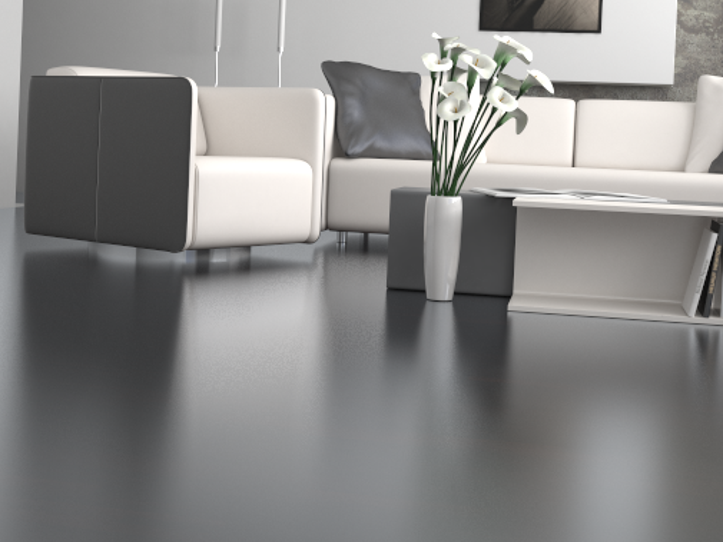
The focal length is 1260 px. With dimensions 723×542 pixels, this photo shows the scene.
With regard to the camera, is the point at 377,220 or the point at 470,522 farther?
the point at 377,220

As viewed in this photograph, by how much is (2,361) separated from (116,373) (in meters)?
0.26

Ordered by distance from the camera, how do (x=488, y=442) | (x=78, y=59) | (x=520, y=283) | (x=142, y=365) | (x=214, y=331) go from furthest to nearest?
(x=78, y=59) → (x=520, y=283) → (x=214, y=331) → (x=142, y=365) → (x=488, y=442)

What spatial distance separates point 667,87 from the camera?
309 inches

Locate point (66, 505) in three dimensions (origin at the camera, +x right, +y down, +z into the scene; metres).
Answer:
(-0.37, 0.29, 1.60)

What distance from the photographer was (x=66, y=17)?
8.34 metres

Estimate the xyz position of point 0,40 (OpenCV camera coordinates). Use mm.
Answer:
(-1950, -1244, 6689)

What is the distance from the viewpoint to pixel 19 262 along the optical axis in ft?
14.0

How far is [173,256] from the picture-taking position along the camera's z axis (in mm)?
4605

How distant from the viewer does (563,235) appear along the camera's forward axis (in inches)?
152

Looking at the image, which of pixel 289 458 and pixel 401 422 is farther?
pixel 401 422

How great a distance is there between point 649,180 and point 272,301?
229 centimetres

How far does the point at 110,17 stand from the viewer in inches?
326

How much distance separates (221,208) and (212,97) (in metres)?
0.87

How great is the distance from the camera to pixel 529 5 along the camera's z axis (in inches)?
303

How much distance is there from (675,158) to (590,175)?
2.24ft

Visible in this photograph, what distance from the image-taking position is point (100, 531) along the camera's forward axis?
1.51 metres

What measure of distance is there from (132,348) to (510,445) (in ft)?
3.36

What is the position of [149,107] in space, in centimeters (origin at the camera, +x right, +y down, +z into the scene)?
(-75, -58, 440)

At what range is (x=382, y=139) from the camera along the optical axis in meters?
5.63

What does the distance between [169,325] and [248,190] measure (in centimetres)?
155

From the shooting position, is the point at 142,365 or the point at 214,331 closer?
the point at 142,365

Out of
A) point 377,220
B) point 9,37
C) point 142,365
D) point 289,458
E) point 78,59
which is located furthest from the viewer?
point 78,59
